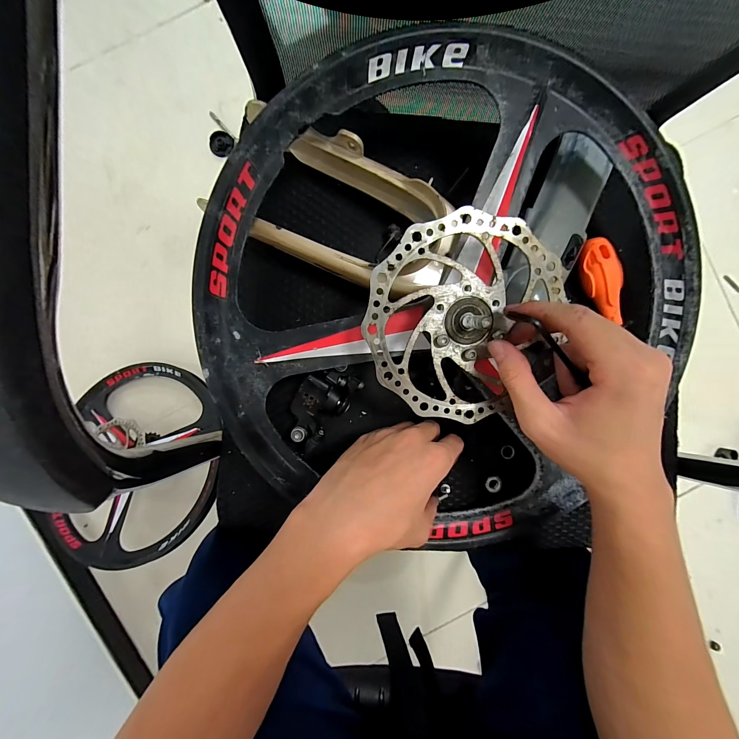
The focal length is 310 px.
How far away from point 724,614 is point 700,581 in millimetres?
106

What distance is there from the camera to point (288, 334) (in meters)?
0.261

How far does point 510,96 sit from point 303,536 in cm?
35.0

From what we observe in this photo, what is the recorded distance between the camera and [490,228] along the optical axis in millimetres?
221

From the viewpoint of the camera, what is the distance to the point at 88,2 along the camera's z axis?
0.704m

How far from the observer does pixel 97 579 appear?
735 millimetres

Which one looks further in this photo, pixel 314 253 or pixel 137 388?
pixel 137 388

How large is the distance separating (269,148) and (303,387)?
18.7 centimetres

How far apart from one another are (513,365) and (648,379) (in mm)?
68

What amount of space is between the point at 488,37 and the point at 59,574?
1.103 metres

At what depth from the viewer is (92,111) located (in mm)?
709

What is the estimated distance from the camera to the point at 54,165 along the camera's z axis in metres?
0.131

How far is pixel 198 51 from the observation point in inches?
26.27

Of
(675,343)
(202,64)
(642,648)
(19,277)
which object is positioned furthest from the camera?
(202,64)

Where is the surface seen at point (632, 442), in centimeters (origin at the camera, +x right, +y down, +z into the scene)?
(14.9, 4.1, 17.6)

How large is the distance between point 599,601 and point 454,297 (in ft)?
0.776

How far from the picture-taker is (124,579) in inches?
29.53

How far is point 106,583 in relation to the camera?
2.429 ft

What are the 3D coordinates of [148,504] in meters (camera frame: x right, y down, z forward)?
(-0.539, 0.330, 0.760)

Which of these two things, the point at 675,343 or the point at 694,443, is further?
the point at 694,443

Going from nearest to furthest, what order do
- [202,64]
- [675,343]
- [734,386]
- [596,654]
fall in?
[596,654] < [675,343] < [202,64] < [734,386]

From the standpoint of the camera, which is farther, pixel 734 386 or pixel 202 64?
pixel 734 386

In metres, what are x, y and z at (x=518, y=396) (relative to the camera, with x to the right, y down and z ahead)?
(0.097, 0.018, 0.204)
